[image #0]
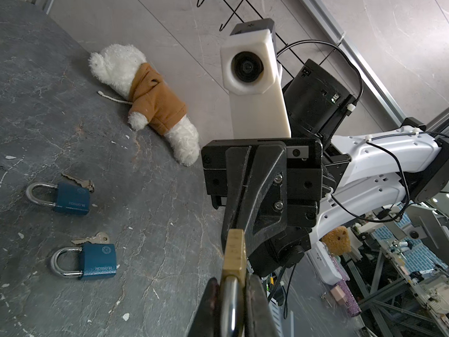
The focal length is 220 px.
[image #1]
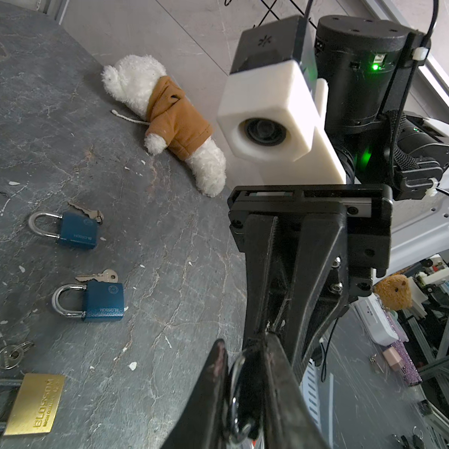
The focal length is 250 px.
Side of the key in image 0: left.
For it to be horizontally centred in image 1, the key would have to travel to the right.
